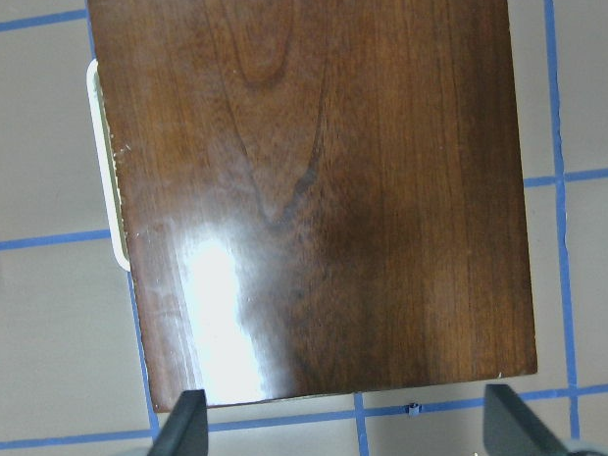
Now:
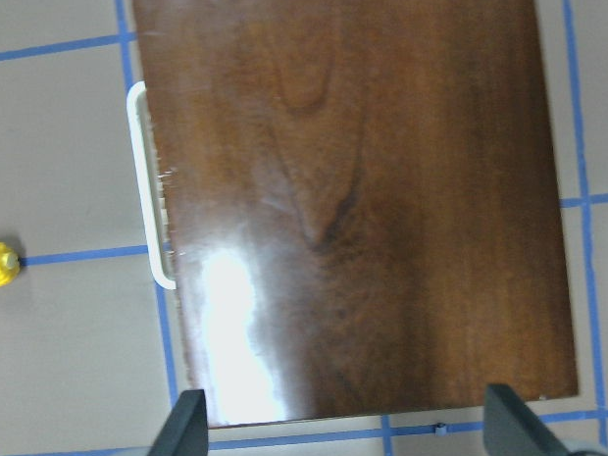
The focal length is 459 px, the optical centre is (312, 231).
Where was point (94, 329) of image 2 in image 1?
[66, 313]
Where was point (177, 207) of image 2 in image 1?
[132, 186]
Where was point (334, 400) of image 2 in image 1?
[295, 380]
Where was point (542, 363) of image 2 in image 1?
[503, 341]
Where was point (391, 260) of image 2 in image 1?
[351, 238]
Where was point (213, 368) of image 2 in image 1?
[171, 349]
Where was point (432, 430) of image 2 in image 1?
[406, 411]
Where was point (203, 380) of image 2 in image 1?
[161, 363]
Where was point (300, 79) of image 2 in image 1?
[257, 53]
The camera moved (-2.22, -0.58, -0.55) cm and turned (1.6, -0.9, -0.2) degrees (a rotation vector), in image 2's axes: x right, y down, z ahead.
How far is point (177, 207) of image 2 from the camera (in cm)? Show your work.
Same point in image 1: (132, 186)
Lens distortion: small
Without the rotation = (132, 186) rotated by (-1.6, 0.9, 0.2) degrees = (141, 199)
Parallax in x = 141 - 177 = -36 px
Pixels from centre = 141 - 312 = -171 px
Depth = (focal length × move right - pixels from centre × move ahead) / parallax = (459 × (-2.22) - (-171) × (-0.55)) / (-36) = (-1018.98 - 94.05) / (-36) = -1113.03 / (-36) = 30.9 cm
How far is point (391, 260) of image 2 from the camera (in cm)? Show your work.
Same point in image 1: (351, 238)
Lens distortion: small
Without the rotation = (351, 238) rotated by (-1.6, 0.9, 0.2) degrees = (358, 251)
Parallax in x = 358 - 391 = -33 px
Pixels from centre = 358 - 312 = 46 px
Depth = (focal length × move right - pixels from centre × move ahead) / parallax = (459 × (-2.22) - 46 × (-0.55)) / (-33) = (-1018.98 - (-25.3)) / (-33) = -993.68 / (-33) = 30.1 cm
